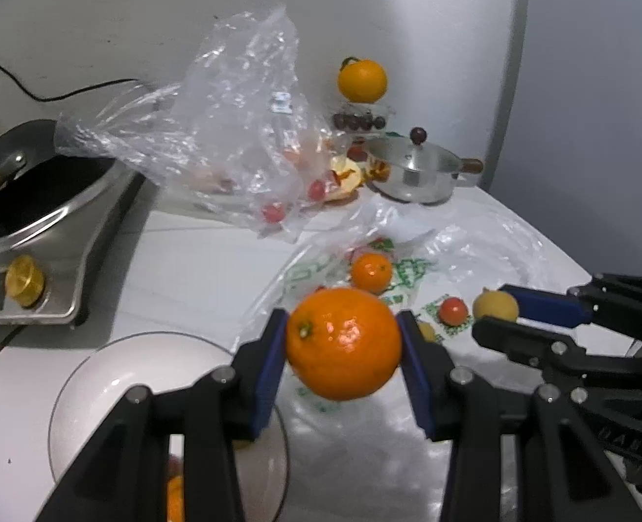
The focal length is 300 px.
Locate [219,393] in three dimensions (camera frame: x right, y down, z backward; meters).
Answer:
(-0.028, 0.036, -0.073)

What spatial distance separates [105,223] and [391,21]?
0.69 meters

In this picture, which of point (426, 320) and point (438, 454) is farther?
point (426, 320)

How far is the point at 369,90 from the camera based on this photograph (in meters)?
0.49

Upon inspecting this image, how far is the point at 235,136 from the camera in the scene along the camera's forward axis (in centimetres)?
31.7

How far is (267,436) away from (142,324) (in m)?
0.17

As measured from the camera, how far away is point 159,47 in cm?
41.1

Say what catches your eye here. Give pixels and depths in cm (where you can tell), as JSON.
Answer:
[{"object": "white bowl", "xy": [96, 381]}, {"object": "orange", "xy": [343, 343], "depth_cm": 9.6}]

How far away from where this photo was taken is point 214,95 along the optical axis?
0.27m

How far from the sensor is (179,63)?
448 mm

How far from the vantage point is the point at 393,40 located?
54.6 centimetres

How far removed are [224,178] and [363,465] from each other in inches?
13.36

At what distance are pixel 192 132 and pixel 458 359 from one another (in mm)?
348

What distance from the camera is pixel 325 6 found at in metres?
0.46

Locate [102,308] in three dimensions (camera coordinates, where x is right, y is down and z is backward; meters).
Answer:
(-0.228, 0.052, -0.251)

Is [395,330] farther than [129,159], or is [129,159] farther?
[129,159]

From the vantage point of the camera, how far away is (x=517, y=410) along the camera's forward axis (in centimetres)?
6.3

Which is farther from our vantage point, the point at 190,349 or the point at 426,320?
the point at 426,320
